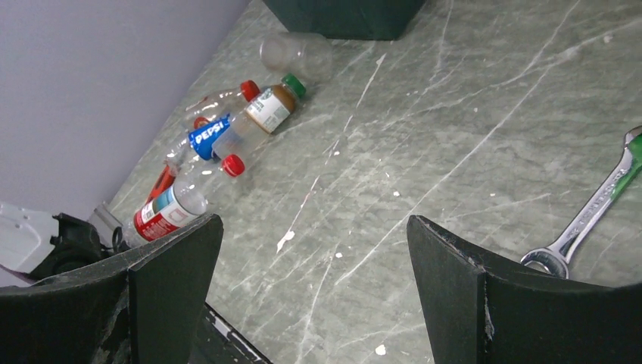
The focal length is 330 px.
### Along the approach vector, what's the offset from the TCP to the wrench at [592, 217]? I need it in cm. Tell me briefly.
The along-axis distance from the fingertips to the wrench at [592, 217] works out to 6.9 cm.

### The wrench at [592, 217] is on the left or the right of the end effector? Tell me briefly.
For alignment with the wrench at [592, 217], the direction of travel is right.

